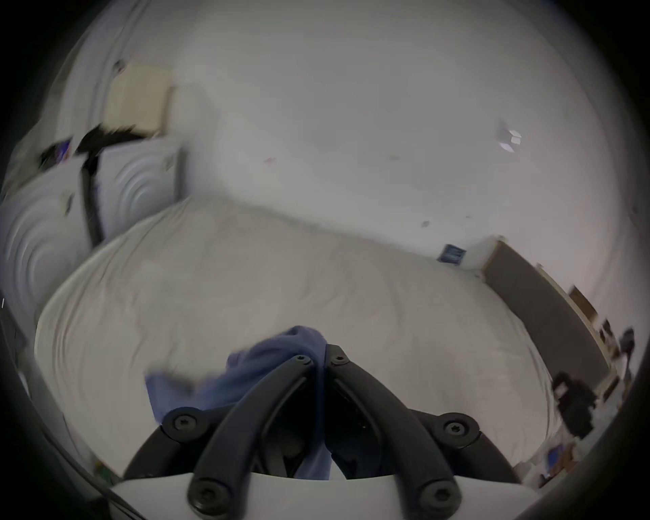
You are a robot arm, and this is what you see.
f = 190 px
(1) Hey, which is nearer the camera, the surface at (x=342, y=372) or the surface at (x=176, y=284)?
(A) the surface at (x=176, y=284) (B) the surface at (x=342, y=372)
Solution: B
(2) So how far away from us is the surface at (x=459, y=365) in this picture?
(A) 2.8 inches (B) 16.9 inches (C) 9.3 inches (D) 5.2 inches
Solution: B
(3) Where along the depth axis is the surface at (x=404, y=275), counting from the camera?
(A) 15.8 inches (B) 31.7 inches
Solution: B
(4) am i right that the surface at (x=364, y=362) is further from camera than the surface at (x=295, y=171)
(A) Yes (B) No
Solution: B
